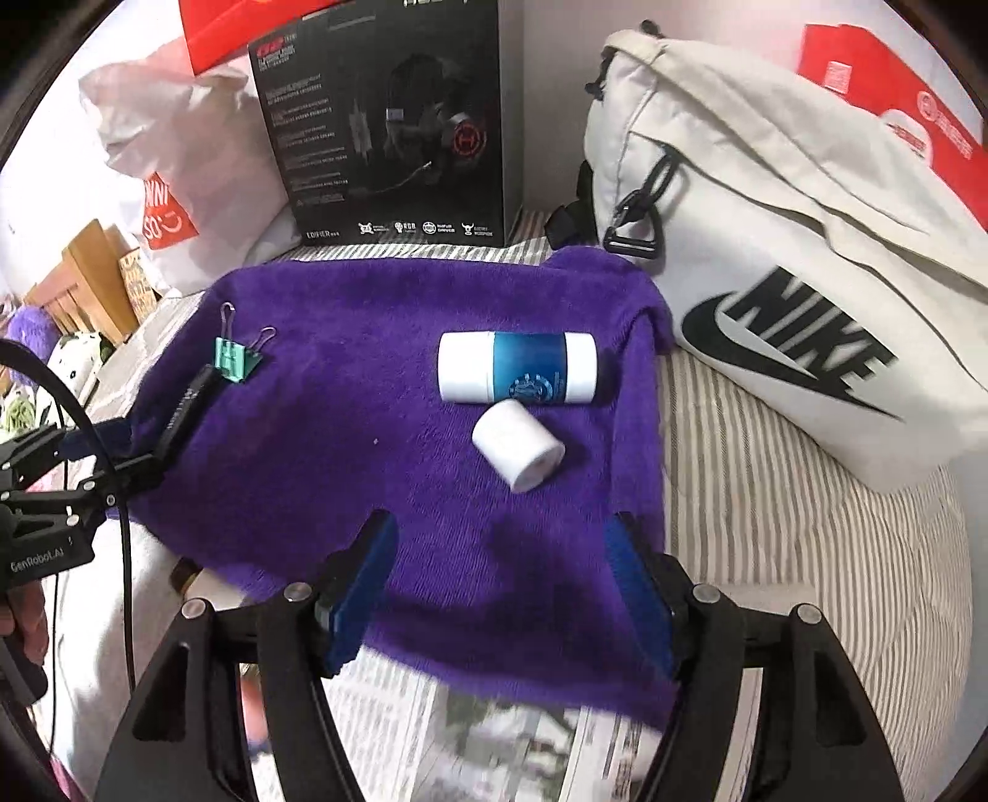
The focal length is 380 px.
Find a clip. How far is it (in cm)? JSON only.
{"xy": [235, 361], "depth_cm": 21.4}
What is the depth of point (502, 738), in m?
0.114
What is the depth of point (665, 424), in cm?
19.7
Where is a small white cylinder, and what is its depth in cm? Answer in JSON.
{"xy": [519, 454], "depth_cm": 15.5}
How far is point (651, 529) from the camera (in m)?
0.130
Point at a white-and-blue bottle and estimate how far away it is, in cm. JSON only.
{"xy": [519, 367], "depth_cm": 17.5}
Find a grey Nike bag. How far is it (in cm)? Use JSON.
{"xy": [803, 260], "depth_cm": 12.7}
